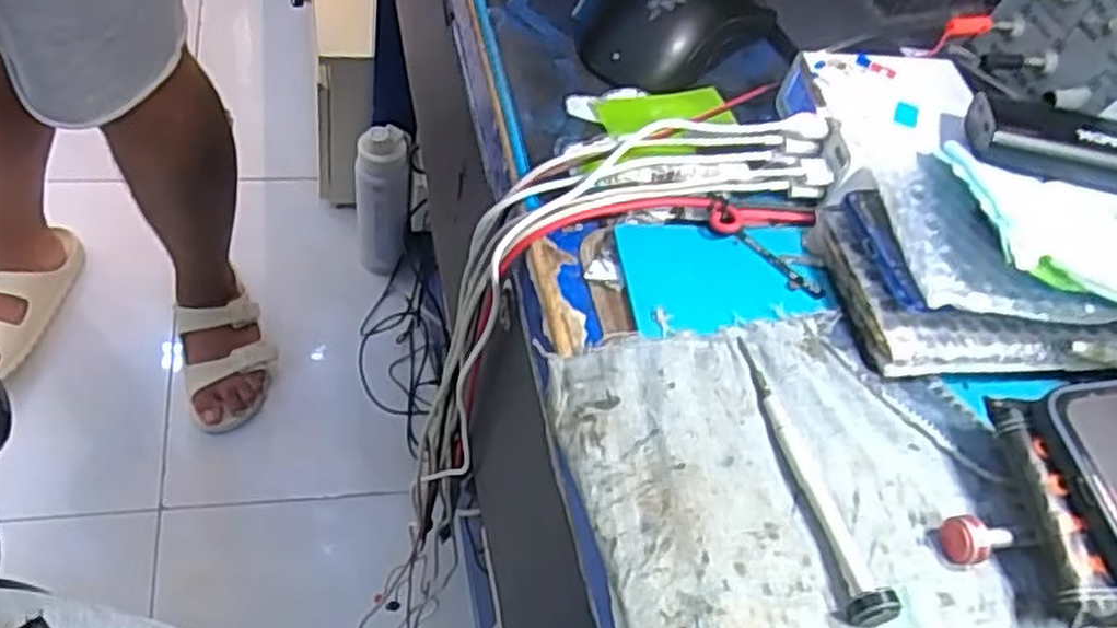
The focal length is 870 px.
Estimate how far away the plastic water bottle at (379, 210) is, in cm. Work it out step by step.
Edge pixels: (382, 125), (382, 275)
True size ≈ 23.0 cm
Size in the image = 275 − 125 = 150 px
Depth = focal length × true size / size in the image = 870 × 23.0 / 150 = 133.4 cm
